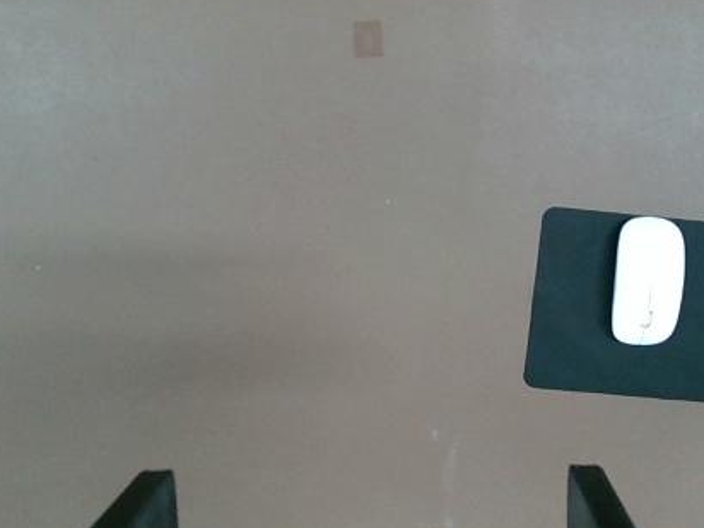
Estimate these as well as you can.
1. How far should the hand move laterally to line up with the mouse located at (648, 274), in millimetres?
206 millimetres to the right, roughly.
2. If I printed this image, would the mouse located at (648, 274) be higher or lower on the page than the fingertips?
In the image, the mouse located at (648, 274) appears higher than the fingertips.
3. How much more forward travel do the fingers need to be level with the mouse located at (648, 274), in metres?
Close to 0.397 metres.
